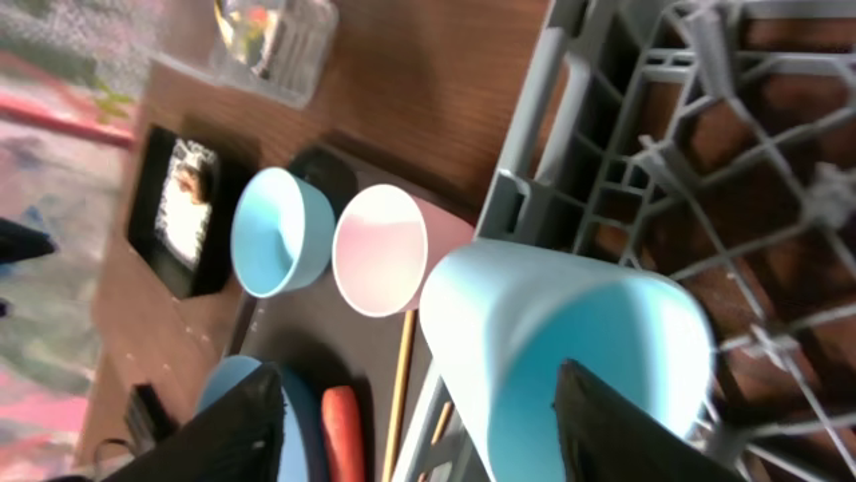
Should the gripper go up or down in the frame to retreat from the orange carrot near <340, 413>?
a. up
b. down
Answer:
a.
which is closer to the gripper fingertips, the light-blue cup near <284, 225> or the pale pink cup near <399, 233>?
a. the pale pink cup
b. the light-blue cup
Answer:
a.
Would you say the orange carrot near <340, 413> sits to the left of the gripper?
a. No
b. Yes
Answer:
b.
